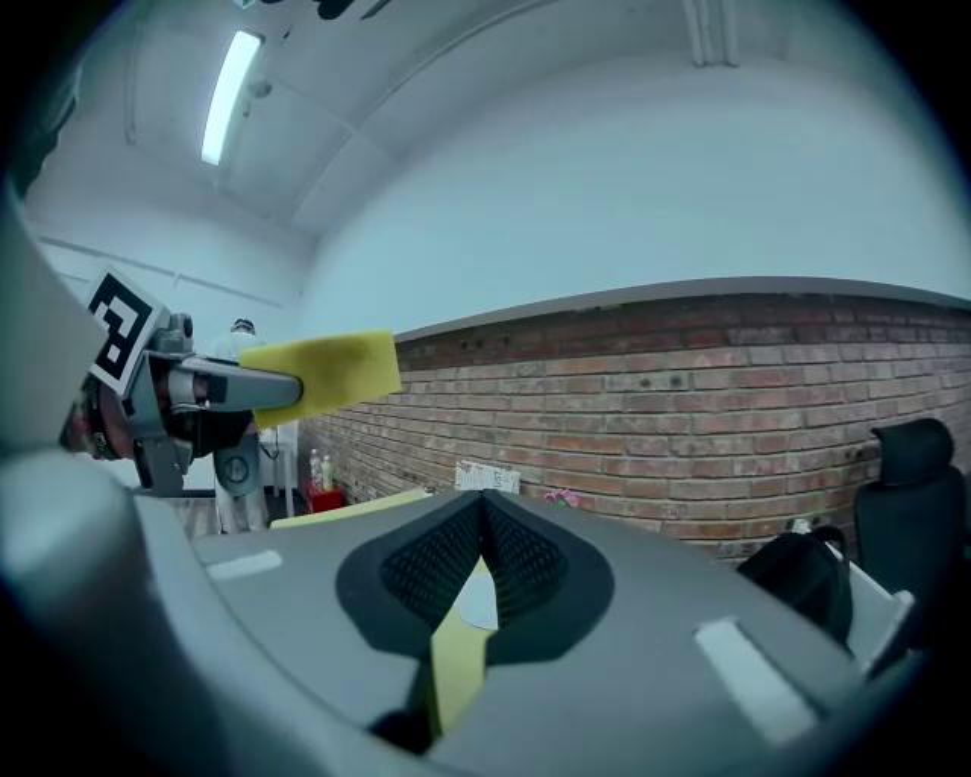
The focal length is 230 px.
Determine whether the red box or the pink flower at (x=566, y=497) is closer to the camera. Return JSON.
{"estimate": "pink flower"}
